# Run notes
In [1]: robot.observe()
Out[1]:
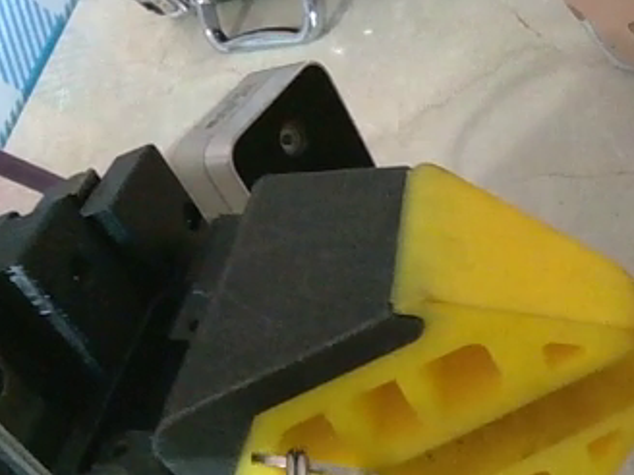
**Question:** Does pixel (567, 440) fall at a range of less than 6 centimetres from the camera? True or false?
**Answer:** False.

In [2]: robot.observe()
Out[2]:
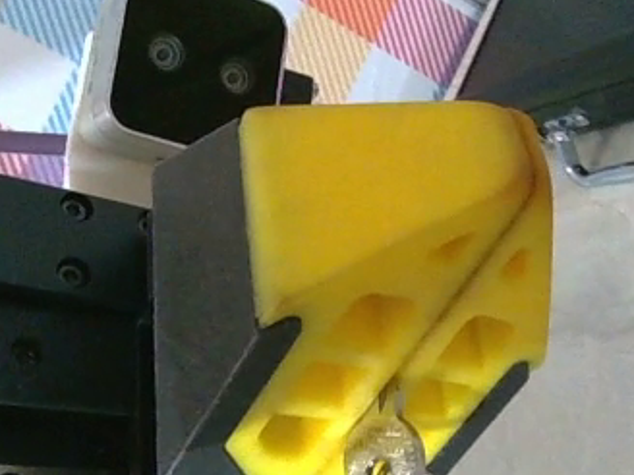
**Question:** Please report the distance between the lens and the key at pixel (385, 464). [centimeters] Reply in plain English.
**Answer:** Roughly 11.0 centimetres.

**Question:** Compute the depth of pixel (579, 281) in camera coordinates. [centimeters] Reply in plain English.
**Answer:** Estimated at 43.8 centimetres.

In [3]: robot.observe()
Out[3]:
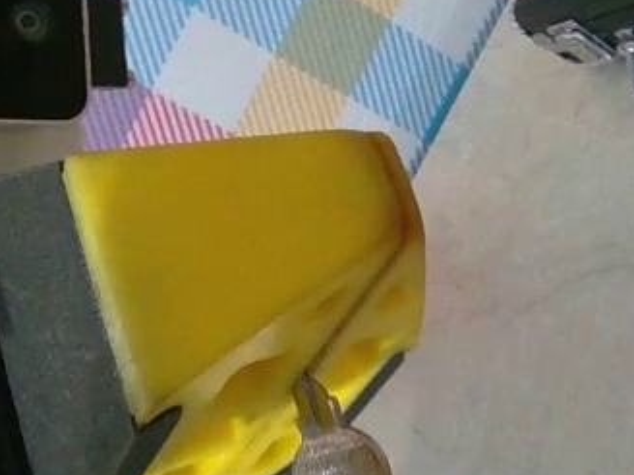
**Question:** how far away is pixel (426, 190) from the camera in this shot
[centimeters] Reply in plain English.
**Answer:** Approximately 66.9 centimetres.

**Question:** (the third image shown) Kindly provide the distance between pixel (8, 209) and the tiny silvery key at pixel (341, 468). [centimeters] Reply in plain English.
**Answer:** Roughly 5.6 centimetres in a straight line.

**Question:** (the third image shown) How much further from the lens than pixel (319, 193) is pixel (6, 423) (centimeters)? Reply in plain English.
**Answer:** Roughly 3.7 centimetres.

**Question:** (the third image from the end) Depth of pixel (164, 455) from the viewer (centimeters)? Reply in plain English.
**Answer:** Somewhere near 10.0 centimetres.

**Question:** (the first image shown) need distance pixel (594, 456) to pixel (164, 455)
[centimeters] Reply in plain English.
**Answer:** My estimate is 6.5 centimetres.

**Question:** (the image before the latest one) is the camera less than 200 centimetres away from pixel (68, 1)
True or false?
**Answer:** True.

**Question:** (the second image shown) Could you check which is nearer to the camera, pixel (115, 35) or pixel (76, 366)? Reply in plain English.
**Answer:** Pretty sure it's pixel (76, 366).

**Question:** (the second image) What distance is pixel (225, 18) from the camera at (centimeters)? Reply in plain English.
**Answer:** Approximately 18.0 centimetres.

